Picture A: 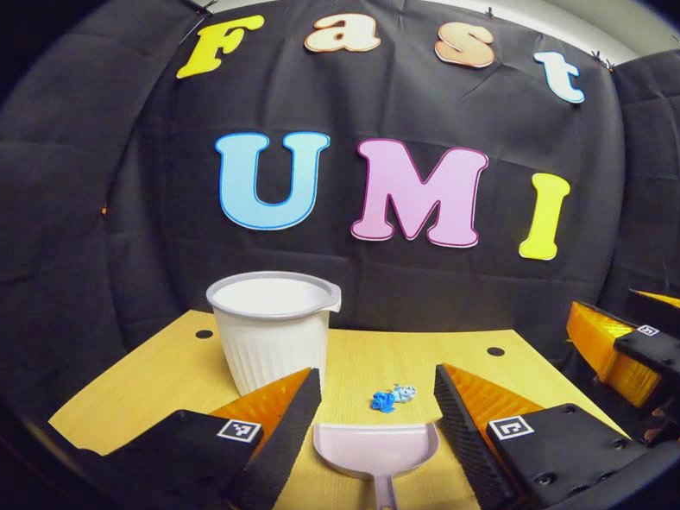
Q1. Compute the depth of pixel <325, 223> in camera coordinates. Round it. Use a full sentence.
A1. The range from the camera to pixel <325, 223> is 60 cm.

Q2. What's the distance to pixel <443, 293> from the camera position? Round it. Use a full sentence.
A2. Relative to the camera, pixel <443, 293> sits at a depth of 62 cm.

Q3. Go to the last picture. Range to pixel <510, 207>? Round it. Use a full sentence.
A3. The distance from the camera to pixel <510, 207> is 56 cm.

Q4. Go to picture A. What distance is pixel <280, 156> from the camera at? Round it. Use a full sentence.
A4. The z-distance from the camera to pixel <280, 156> is 57 cm.

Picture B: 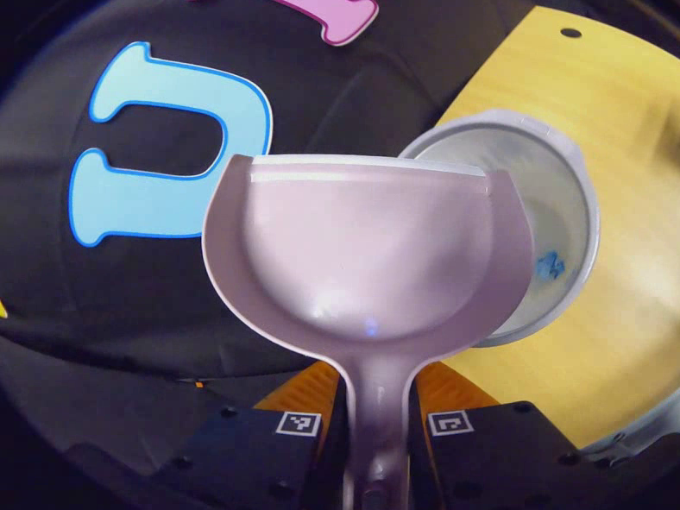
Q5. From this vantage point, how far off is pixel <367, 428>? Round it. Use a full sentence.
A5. Pixel <367, 428> is at a depth of 9 cm.

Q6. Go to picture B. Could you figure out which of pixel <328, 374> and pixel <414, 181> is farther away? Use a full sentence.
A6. Of pixel <328, 374> and pixel <414, 181>, the one with the larger depth is pixel <414, 181>.

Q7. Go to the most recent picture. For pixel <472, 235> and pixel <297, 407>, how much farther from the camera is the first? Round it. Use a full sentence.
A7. Along the optical axis, pixel <472, 235> lies beyond pixel <297, 407> by 6 cm.

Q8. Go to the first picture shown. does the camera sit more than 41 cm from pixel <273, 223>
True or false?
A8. True

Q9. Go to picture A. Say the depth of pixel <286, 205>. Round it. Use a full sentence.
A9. The range from the camera to pixel <286, 205> is 59 cm.

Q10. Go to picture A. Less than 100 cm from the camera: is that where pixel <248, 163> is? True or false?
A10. True

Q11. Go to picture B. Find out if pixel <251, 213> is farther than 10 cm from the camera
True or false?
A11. True

